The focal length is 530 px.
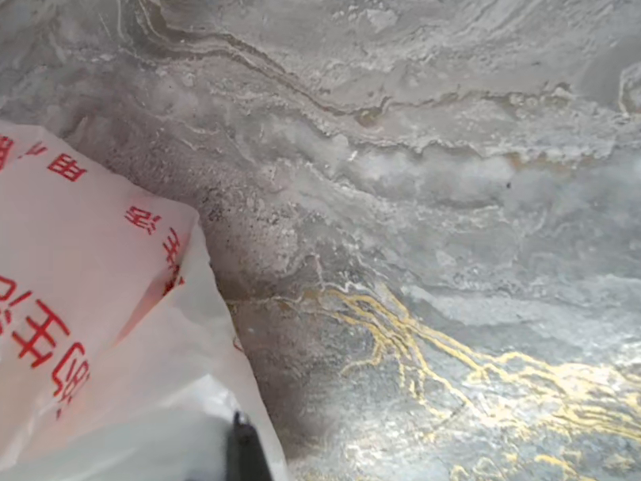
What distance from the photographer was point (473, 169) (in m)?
0.20

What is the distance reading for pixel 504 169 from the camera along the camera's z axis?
0.19 m

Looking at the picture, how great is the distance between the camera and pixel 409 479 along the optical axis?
0.822 ft

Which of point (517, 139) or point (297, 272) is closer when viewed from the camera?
point (517, 139)

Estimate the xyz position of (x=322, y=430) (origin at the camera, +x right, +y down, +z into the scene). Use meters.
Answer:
(-0.002, 0.078, 0.259)

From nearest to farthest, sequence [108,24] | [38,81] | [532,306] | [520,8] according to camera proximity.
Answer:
1. [520,8]
2. [532,306]
3. [108,24]
4. [38,81]

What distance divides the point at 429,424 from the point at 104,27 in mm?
217

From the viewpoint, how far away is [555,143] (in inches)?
7.33

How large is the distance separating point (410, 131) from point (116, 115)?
142 millimetres

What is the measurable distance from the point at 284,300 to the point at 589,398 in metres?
0.12

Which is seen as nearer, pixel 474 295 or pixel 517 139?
pixel 517 139

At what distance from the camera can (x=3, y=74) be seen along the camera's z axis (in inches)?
10.39

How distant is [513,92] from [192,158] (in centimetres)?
13.4

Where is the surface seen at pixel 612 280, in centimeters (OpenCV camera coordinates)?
(9.3, 1.0, 19.5)

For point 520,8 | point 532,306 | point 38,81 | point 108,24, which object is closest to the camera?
point 520,8

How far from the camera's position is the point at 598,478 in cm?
22.0

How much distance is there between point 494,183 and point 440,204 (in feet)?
0.07

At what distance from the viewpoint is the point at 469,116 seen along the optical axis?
0.19 m

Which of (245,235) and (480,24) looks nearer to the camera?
(480,24)

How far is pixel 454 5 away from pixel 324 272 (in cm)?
10.9

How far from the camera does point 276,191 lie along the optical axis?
0.746 ft

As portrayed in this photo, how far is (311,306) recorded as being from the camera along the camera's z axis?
24.0 centimetres

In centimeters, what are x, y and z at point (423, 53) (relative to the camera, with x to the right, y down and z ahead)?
(3.5, -6.2, 18.9)
